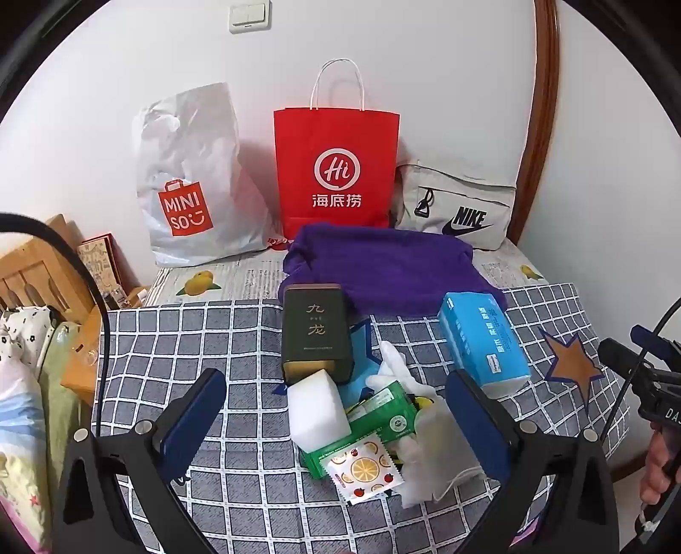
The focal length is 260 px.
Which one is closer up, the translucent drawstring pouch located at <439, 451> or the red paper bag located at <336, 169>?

translucent drawstring pouch

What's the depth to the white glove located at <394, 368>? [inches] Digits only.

11.7

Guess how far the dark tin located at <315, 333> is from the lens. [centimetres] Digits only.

29.3

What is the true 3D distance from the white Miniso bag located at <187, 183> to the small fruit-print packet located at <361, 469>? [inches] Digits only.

17.7

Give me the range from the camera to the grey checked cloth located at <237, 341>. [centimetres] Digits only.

34.3

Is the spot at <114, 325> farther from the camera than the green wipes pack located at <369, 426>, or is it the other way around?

spot at <114, 325>

